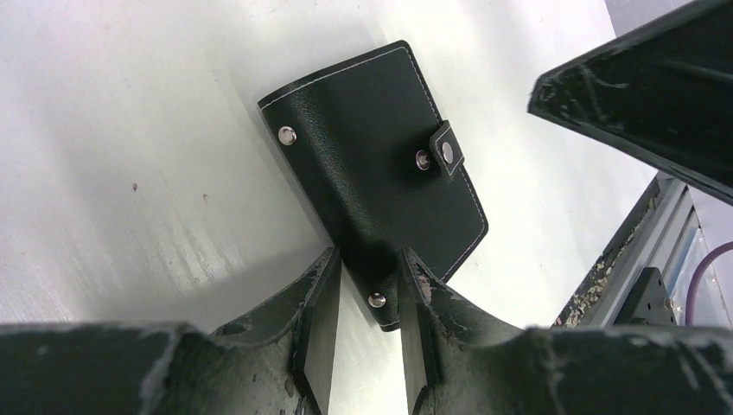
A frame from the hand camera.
- estimated depth of the spot at (188, 118): 12.7 centimetres
- the spot at (112, 156) range from camera: 11.3 centimetres
- which nearer the spot at (29, 300) vs the spot at (377, 386): The spot at (29, 300)
